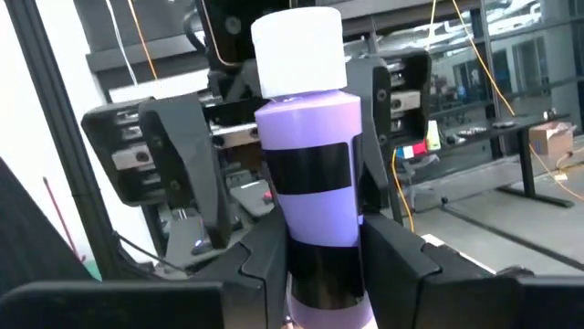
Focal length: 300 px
[request] Tell me the distance between the camera and the point at column 60, row 33.
[reply] About 10.3 ft.
[request] Depth check: is the point at column 109, row 32 in front of the purple paint bottle at column 315, row 174 from the camera's point of view? Answer yes or no.
[reply] No.
[request] Find the depth of the point at column 421, row 36.
[reply] About 12.3 ft.
[request] I'm trying to figure out if the point at column 495, row 113 or the point at column 126, row 152 is closer to the camera. Which?
[reply] The point at column 126, row 152.
[request] Which of the two, the point at column 534, row 226 or the point at column 568, row 27, is further from the camera?
[reply] The point at column 568, row 27.
[request] What distance is there between the purple paint bottle at column 315, row 174 and the point at column 126, row 152?
[reply] About 0.4 ft.
